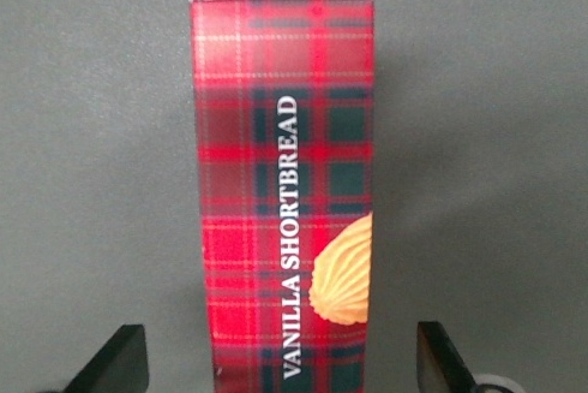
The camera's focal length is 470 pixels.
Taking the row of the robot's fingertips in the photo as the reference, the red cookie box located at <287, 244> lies above it.
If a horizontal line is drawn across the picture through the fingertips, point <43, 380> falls below it.
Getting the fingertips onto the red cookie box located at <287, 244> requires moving 0.6 cm to the right, 4.5 cm up and 4.6 cm back.
